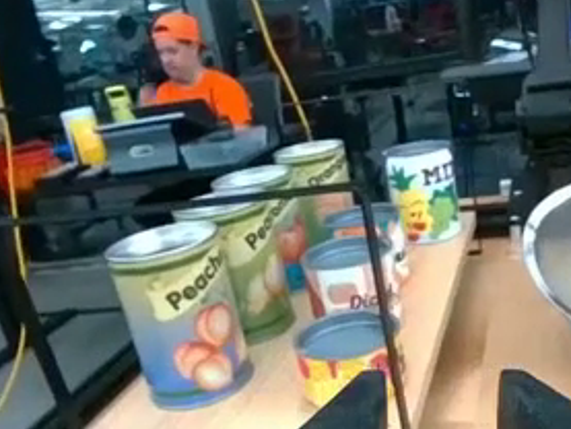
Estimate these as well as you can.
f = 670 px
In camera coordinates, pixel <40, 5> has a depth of 314.6 centimeters.
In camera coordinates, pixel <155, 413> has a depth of 41.5 centimeters.
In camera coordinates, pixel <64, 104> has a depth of 317.6 centimeters.
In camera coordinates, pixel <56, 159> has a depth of 253.1 centimeters.
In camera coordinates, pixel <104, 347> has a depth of 300.6 centimeters.
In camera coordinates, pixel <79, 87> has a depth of 321.8 centimeters.
